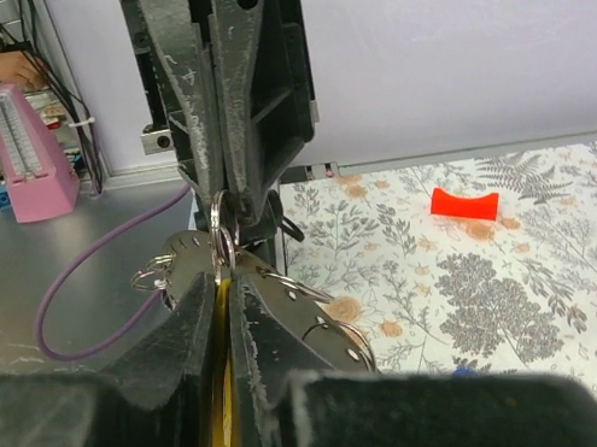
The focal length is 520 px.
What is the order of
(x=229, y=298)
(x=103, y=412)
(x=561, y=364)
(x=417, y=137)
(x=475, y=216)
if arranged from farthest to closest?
(x=417, y=137) → (x=475, y=216) → (x=561, y=364) → (x=229, y=298) → (x=103, y=412)

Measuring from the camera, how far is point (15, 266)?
2.251 ft

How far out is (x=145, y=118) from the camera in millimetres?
805

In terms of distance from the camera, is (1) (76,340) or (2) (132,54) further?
(2) (132,54)

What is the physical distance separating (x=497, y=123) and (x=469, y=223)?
0.896 ft

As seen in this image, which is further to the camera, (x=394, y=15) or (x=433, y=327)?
(x=394, y=15)

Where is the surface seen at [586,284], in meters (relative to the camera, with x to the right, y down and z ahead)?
(0.291, 0.063, 0.575)

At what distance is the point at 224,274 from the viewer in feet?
0.460

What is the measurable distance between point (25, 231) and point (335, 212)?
0.468m

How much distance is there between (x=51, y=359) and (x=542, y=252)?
0.559 metres

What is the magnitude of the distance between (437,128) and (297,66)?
690mm

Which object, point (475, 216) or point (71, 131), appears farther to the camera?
point (71, 131)

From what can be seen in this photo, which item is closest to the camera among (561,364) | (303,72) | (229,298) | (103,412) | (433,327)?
(103,412)

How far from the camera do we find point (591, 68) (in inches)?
32.46

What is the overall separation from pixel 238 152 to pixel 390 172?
63.4 centimetres

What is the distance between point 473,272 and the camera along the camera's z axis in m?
0.603

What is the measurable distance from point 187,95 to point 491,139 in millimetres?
799

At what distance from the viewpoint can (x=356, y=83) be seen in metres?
0.805

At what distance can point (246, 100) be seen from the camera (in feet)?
0.550

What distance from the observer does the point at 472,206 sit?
0.670 metres

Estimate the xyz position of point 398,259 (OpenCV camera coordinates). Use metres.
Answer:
(0.114, 0.042, 0.630)

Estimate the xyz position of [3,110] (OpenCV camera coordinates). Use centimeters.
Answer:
(-42.3, -16.3, 69.3)

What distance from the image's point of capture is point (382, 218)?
0.692 meters
